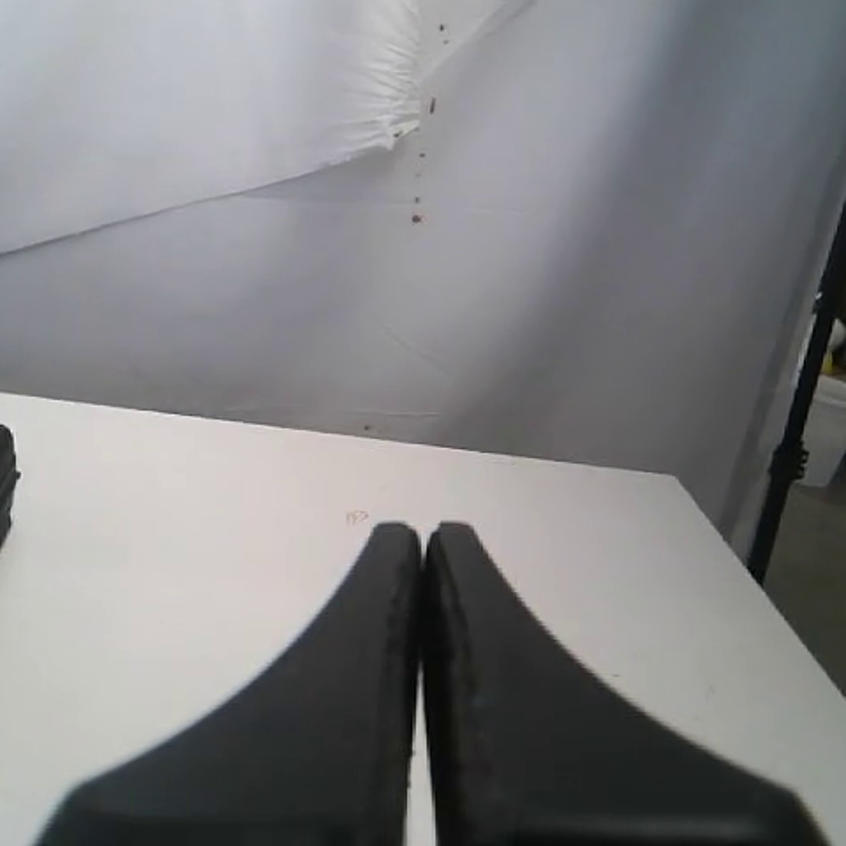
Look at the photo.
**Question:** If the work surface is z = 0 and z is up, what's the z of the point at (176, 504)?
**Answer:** 0 millimetres

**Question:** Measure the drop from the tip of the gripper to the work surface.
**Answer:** 219 millimetres

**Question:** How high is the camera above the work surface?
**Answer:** 290 millimetres

